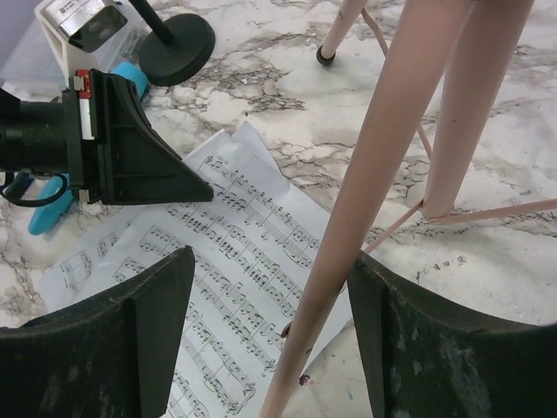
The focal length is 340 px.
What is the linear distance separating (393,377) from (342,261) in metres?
0.040

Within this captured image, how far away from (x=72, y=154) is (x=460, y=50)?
251 millimetres

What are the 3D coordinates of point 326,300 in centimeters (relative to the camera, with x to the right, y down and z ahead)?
(1.7, 3.3, 12.8)

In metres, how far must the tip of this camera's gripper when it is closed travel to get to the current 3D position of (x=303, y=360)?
0.054

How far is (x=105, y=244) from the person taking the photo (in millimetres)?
378

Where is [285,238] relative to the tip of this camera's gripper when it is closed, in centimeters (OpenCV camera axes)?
(1.0, 0.5, 16.1)

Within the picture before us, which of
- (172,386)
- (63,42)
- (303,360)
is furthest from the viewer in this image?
(172,386)

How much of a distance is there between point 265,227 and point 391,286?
9.07 inches

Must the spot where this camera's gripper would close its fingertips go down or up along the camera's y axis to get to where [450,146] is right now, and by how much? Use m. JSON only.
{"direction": "up", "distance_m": 0.048}

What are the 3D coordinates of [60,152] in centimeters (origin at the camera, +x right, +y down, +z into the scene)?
(-16.6, -4.4, 25.4)

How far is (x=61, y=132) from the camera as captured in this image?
0.822 ft

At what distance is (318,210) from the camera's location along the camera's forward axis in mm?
314

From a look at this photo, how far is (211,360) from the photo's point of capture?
292 millimetres

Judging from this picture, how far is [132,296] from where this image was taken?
9.3cm

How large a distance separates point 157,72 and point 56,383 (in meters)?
0.438

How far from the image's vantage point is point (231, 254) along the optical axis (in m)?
0.323

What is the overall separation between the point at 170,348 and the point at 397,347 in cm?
7.8

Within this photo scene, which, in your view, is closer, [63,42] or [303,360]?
[303,360]

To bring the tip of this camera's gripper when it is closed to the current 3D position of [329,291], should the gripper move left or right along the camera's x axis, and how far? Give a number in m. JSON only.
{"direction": "right", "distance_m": 0.023}

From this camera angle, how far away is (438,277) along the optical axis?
26.3cm

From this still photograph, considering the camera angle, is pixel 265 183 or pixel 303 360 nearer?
pixel 303 360

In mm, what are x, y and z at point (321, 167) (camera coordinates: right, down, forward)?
(39, -42, 328)

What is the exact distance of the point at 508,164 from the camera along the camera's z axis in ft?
0.904

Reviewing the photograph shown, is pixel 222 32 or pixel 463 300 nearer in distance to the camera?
pixel 463 300

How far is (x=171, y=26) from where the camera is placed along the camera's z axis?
1.473ft

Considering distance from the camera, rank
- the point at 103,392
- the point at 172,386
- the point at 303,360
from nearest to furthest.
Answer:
the point at 103,392 < the point at 303,360 < the point at 172,386
